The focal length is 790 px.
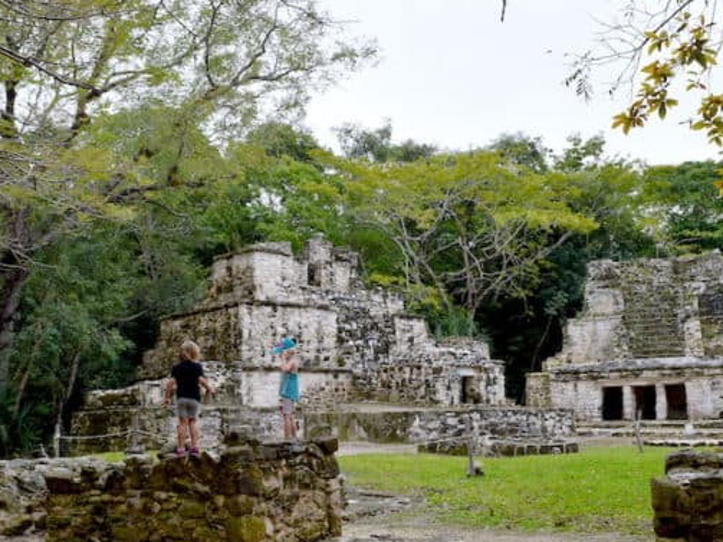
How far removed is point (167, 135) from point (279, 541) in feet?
34.8

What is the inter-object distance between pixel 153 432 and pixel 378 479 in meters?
5.53

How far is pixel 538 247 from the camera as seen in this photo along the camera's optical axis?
25.7 meters

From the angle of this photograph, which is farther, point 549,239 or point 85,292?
point 549,239

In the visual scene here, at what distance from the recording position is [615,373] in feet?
56.7

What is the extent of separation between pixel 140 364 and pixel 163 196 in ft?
17.3

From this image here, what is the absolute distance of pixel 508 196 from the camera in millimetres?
23681

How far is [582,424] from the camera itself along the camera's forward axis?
1677 centimetres

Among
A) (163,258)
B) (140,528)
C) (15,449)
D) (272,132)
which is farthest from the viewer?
(163,258)

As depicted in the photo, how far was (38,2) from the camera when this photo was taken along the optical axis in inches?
168

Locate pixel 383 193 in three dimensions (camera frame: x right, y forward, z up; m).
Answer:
(0.65, 23.44, 2.30)

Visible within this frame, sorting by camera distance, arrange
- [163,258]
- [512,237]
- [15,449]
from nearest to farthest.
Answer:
[15,449] → [163,258] → [512,237]

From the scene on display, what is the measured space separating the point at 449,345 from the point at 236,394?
230 inches

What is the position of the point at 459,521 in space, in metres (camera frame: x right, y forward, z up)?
(0.79, 6.27, -2.01)

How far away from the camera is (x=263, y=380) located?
1560cm

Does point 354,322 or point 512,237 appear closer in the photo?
point 354,322

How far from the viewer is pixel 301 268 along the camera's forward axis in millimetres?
17442

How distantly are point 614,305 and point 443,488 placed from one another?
619 inches

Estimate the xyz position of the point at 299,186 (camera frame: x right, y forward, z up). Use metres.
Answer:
(-1.91, 24.74, 2.64)

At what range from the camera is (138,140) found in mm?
14685

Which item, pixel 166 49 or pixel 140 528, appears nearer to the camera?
pixel 140 528

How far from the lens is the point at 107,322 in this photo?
60.4 ft

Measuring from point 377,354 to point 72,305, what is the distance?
6.65 metres
